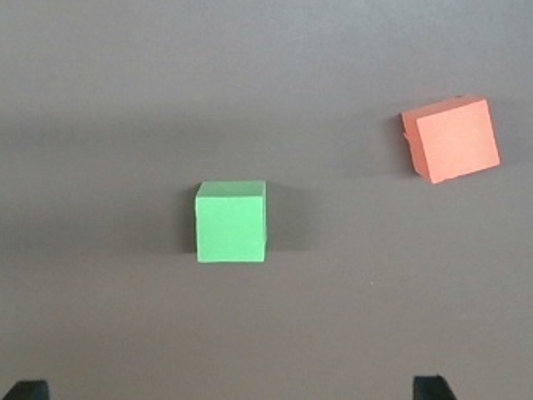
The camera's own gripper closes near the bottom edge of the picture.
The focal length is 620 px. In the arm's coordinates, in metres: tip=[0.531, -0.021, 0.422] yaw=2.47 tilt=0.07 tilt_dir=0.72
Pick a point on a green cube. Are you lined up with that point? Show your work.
Green cube: at (233, 220)
Going straight down, the gripper lands at: (263, 142)
Gap right in the picture ≈ -0.026 m
Gap up in the picture ≈ -0.059 m
Picture right, in the arm's axes = (cos(yaw), sin(yaw)) = (cos(2.47), sin(2.47)) = (-0.783, 0.622)
Picture up, in the arm's axes = (-sin(yaw), cos(yaw)) = (-0.622, -0.783)
Move = gap right × picture right + gap up × picture up = -0.026 × (-0.783, 0.622) + (-0.059) × (-0.622, -0.783) = (0.057, 0.030) m
New position = tip + move = (0.531, -0.021) + (0.057, 0.030) = (0.588, 0.009) m
Length of the move = √(0.057² + 0.030²) = 0.064 m
Lined up (within 0.02 m)? 0.064 ≥ 0.02, so no
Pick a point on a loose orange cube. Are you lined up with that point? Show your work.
Loose orange cube: at (451, 139)
Going straight down, the gripper lands at: (263, 142)
Gap right in the picture ≈ 0.160 m
Gap up in the picture ≈ 0.011 m
Picture right, in the arm's axes = (cos(yaw), sin(yaw)) = (cos(2.47), sin(2.47)) = (-0.783, 0.622)
Picture up, in the arm's axes = (-sin(yaw), cos(yaw)) = (-0.622, -0.783)
Move = gap right × picture right + gap up × picture up = 0.160 × (-0.783, 0.622) + 0.011 × (-0.622, -0.783) = (-0.132, 0.091) m
New position = tip + move = (0.531, -0.021) + (-0.132, 0.091) = (0.399, 0.070) m
Length of the move = √((-0.132)² + 0.091²) = 0.160 m
Lined up (within 0.02 m)? 0.160 ≥ 0.02, so no
